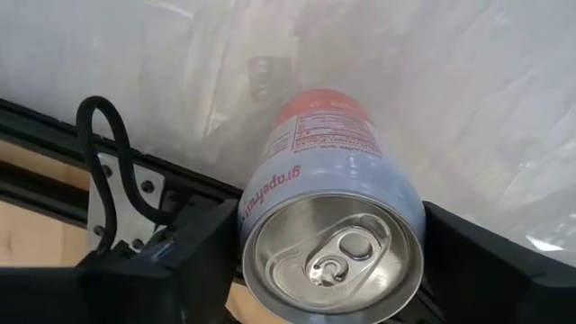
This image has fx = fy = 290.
> Suppose the black frame rail located at column 54, row 135 and the silver soda can located at column 332, row 226 traded spots. Would the black frame rail located at column 54, row 135 then be farther from the camera than the silver soda can located at column 332, row 226?
No.
> If two balls were rolled at equal speed straight from the camera, one to the black frame rail located at column 54, row 135 and one to the silver soda can located at column 332, row 226, which object would be hit first, the black frame rail located at column 54, row 135 or the silver soda can located at column 332, row 226?
The silver soda can.
> If the image is read out row by row starting from the top, is the black frame rail located at column 54, row 135 reached after the silver soda can located at column 332, row 226?
No.
> Would a line sliding down from the top of the photo reach the black frame rail located at column 54, row 135 before the silver soda can located at column 332, row 226?
Yes.
> If a hand at the photo's centre retreats from the black frame rail located at column 54, row 135, does it go right or left?
Right.
> So that the arms' paths don't cross, which object should the right-hand arm in the image handle, the black frame rail located at column 54, row 135 or the silver soda can located at column 332, row 226?
The silver soda can.
